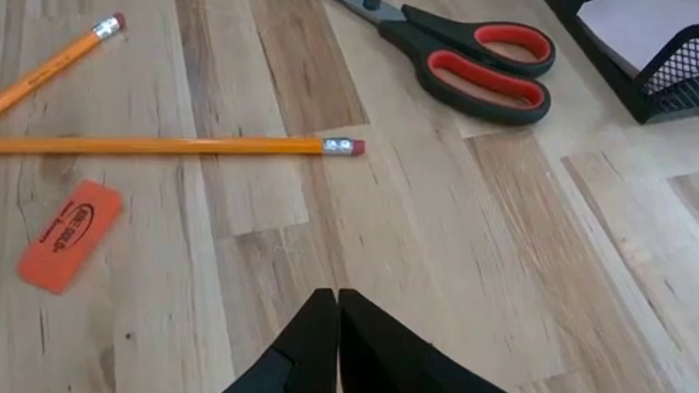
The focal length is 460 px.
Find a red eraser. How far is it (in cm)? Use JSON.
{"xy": [67, 234], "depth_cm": 19.3}
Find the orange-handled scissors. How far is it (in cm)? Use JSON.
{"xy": [460, 48], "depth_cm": 25.4}
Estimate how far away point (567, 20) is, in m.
0.272
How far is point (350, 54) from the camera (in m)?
0.257
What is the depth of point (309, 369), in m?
0.066
